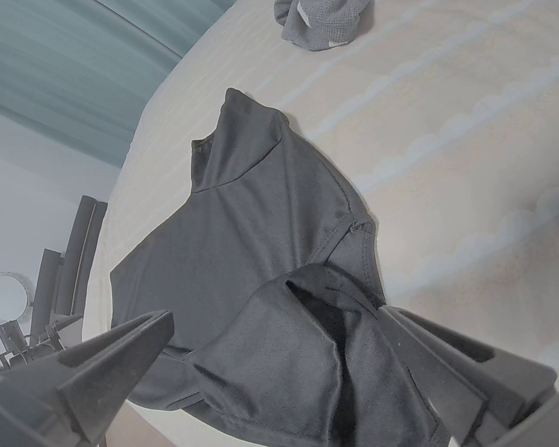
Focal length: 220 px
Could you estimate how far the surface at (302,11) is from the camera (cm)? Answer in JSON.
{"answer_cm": 22.6}
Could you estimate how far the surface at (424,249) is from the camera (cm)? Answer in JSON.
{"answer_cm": 12.7}
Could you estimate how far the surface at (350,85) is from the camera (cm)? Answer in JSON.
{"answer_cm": 19.4}
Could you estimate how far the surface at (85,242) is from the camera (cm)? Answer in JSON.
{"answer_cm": 170.0}
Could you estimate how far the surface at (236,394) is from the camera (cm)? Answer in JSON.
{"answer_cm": 17.1}
